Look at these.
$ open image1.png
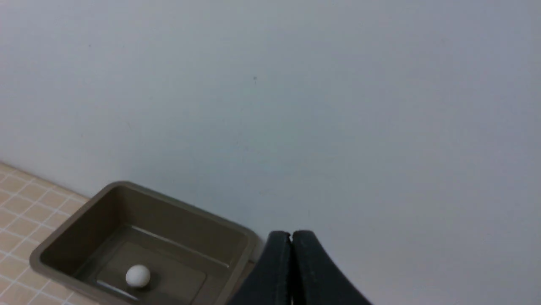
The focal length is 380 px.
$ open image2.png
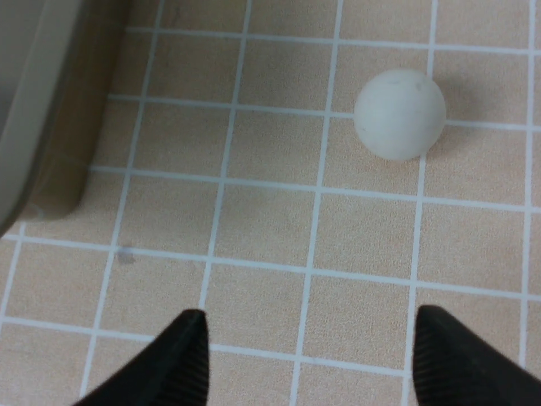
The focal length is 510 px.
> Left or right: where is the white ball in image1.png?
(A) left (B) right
A
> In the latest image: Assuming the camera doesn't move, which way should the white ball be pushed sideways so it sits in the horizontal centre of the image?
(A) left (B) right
A
